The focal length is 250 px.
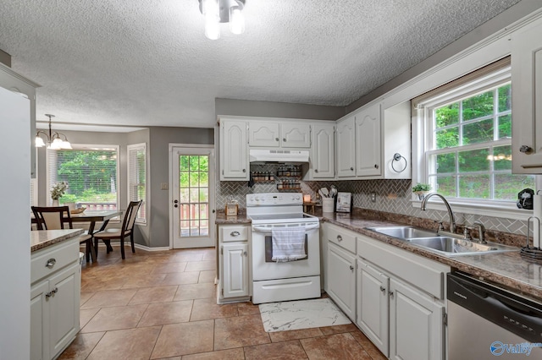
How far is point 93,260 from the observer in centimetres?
426

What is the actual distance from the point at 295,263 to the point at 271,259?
289mm

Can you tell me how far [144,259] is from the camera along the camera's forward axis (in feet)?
14.5

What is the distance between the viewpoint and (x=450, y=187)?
85.0 inches

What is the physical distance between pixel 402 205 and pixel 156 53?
272 centimetres

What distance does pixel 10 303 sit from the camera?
3.59 ft

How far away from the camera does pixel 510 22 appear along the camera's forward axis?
1.63 m

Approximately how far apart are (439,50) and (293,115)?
1782mm

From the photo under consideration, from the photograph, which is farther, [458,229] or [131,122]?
[131,122]

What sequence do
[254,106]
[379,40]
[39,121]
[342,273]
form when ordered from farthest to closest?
[39,121]
[254,106]
[342,273]
[379,40]

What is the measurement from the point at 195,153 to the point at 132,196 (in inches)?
63.7

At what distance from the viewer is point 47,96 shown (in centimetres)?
324

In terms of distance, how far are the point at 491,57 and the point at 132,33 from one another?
2.38 m

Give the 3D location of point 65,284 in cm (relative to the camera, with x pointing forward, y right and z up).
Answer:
(194, -157, -80)

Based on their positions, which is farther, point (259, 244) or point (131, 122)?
point (131, 122)

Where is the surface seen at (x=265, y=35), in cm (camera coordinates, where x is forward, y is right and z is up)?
(193, -4, 111)

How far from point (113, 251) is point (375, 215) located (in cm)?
487

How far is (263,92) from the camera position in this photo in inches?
123

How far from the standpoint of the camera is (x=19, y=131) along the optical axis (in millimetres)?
1156

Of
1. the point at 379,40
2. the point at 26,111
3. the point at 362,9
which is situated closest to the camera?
the point at 26,111

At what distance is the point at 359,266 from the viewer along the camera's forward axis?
7.04 feet

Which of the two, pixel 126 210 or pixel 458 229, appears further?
pixel 126 210

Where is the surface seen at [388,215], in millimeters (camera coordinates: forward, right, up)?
(2711, 1259, -377)
